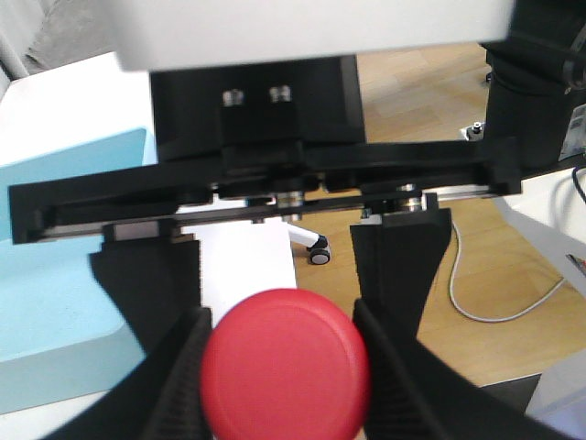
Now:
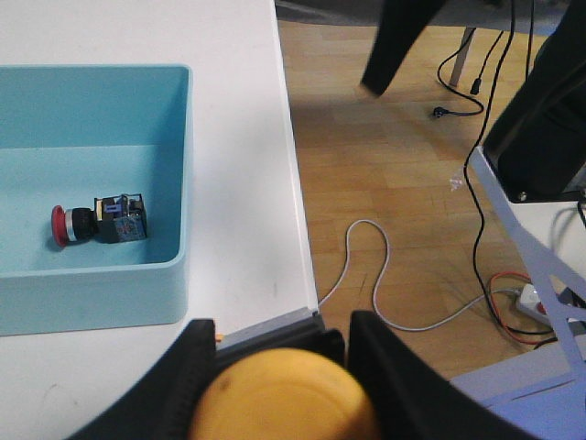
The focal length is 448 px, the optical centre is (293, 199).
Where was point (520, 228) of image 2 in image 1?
[513, 211]
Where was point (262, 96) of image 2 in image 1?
hidden
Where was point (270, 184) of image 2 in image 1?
hidden
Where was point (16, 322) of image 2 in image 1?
[21, 396]
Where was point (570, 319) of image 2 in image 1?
out of view
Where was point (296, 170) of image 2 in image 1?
hidden
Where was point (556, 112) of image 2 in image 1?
[510, 79]
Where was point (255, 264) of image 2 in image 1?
[237, 302]
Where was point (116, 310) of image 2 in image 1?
[99, 373]
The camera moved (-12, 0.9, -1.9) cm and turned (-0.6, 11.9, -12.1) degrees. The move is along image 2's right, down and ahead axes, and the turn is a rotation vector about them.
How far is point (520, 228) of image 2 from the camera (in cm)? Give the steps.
Same point in image 1: (513, 211)
Lens distortion: small
Without the rotation = (513, 211) rotated by (0.6, -11.9, 12.1) degrees = (401, 239)
Shift in x = 401 - 520 = -119 px
Pixels from centre = 401 - 293 = 108 px
Depth = (focal length * move right - pixels from centre * move ahead) / shift = (448 * (-12) - 108 * (-1.9)) / (-119) = (-5376 - (-205.2)) / (-119) = -5170.8 / (-119) = 43.5 cm
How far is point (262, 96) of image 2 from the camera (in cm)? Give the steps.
Same point in image 1: hidden, so can't triangulate
Depth by eye: about 57.4 cm
